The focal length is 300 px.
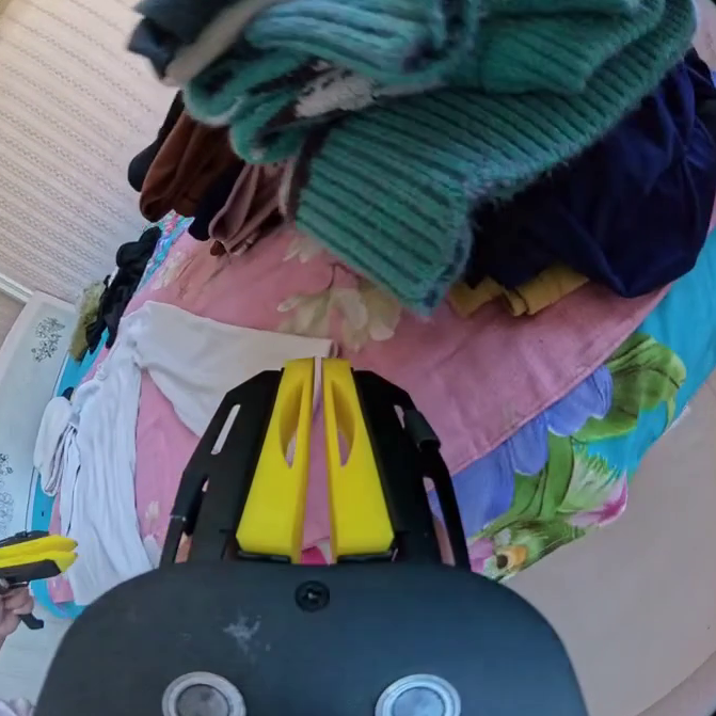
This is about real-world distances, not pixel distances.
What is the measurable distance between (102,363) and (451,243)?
996 millimetres

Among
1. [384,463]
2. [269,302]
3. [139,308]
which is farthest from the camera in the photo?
[139,308]

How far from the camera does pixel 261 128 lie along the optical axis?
12.7 centimetres

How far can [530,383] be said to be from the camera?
15.3 centimetres

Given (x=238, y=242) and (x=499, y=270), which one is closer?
(x=499, y=270)

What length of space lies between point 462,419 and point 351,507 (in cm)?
12.0

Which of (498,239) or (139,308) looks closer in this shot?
(498,239)

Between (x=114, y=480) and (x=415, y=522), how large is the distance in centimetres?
56.2

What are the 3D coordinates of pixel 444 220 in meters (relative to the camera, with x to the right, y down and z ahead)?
(0.031, -0.047, 0.097)

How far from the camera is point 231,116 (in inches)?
4.70

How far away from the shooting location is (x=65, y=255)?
4.378 feet

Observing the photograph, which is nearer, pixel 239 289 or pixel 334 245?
pixel 334 245

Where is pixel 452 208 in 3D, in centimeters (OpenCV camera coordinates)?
(3.3, -4.9, 9.2)

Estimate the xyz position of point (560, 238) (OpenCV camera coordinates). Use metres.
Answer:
(0.094, -0.054, 0.116)

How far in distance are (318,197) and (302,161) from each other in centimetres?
3.0

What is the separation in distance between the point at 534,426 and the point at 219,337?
340 millimetres

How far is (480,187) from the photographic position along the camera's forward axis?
0.086 meters

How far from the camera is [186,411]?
12.58 inches

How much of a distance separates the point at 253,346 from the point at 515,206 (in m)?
0.265

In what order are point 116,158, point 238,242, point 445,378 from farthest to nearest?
point 116,158 > point 238,242 > point 445,378

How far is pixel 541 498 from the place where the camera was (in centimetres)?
14.4

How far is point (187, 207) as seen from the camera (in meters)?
0.374

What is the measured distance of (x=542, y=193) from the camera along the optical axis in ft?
0.337
